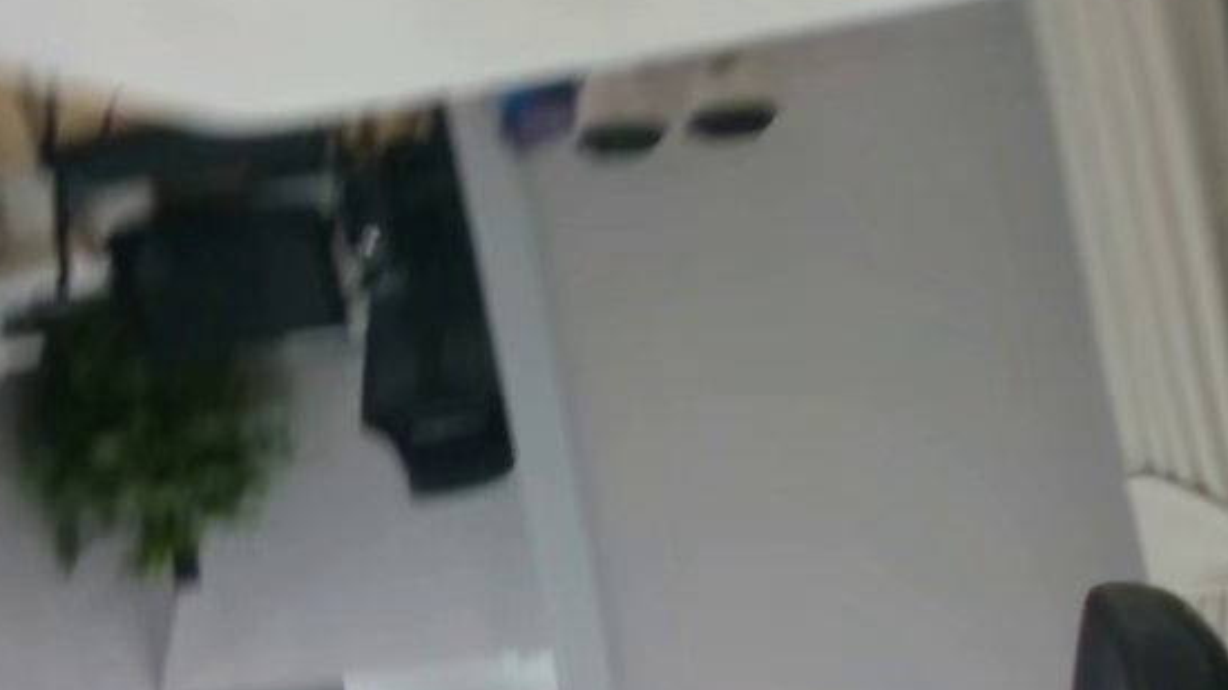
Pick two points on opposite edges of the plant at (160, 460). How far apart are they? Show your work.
Real size ≈ 93.1 cm
Opposite edges: (22, 409), (258, 496)
Size in the image = √((258 - 22)² + (496 - 409)²) = 252 px
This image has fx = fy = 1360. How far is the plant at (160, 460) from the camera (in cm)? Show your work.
Depth = focal length × real size / size in the image = 1360 × 93.1 / 252 = 502.4 cm
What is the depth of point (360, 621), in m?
5.256
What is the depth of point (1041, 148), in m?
1.490
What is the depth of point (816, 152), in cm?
153.7
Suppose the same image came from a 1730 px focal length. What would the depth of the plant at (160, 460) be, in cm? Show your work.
Depth = focal length × real size / size in the image = 1730 × 93.1 / 252 = 639.1 cm
